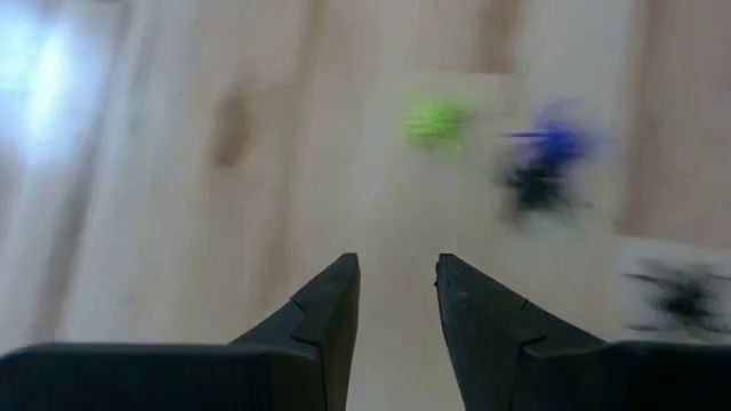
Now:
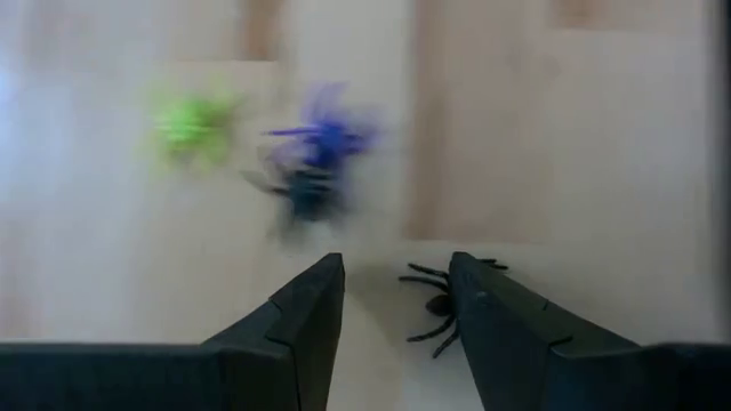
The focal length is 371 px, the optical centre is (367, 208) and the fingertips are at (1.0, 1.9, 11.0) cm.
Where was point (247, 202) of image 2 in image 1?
[480, 192]
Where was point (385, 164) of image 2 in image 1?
[601, 170]
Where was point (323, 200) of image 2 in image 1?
[547, 195]
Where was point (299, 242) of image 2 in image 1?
[523, 228]
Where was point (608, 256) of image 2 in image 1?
out of view
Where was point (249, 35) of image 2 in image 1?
[486, 52]
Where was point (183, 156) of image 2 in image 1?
[428, 149]
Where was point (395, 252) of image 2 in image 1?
[606, 243]
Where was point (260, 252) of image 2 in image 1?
[490, 234]
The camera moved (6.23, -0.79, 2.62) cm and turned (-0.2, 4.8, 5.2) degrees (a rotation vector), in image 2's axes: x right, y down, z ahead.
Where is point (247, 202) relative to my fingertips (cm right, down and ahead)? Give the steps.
Match in image 1: (480, 192)
Lens distortion: small
Corrected for the turn = (480, 192) rotated by (0.2, -4.8, -5.2) degrees = (445, 182)
Shift in x = 445 − 247 = 198 px
Pixels from centre = 445 − 367 = 78 px
Depth = (focal length × move right − pixels from centre × move ahead) ÷ shift = (371 × 6.23 − 78 × 2.62) ÷ 198 = (2311.33 − 204.36) ÷ 198 = 2106.97 ÷ 198 = 10.6 cm
Right of the camera = (x − centre x) × depth ÷ focal length = (247 − 367) × 10.6 ÷ 371 = -3.4 cm
Down from the camera = (y − centre y) × depth ÷ focal length = (202 − 208) × 10.6 ÷ 371 = -0.2 cm
Offset = (right, down, depth) − fingertips = (-3.4, -0.2, 10.6) − (1.0, 1.9, 11.0) = (-4.4, -2.1, -0.4) cm
If I closed now, would that point be between the fingertips? no
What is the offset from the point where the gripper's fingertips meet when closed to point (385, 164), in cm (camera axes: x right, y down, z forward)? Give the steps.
Match in image 1: (601, 170)
Lens distortion: small
Corrected for the turn = (601, 170) rotated by (0.2, -4.8, -5.2) degrees = (556, 152)
Shift in x = 556 − 385 = 171 px
Pixels from centre = 556 − 367 = 189 px
Depth = (focal length × move right − pixels from centre × move ahead) ÷ shift = (371 × 6.23 − 189 × 2.62) ÷ 171 = (2311.33 − 495.18) ÷ 171 = 1816.15 ÷ 171 = 10.6 cm
Right of the camera = (x − centre x) × depth ÷ focal length = (385 − 367) × 10.6 ÷ 371 = 0.5 cm
Down from the camera = (y − centre y) × depth ÷ focal length = (164 − 208) × 10.6 ÷ 371 = -1.3 cm
Offset = (right, down, depth) − fingertips = (0.5, -1.3, 10.6) − (1.0, 1.9, 11.0) = (-0.5, -3.2, -0.4) cm
If I closed now, would that point be between the fingertips? no
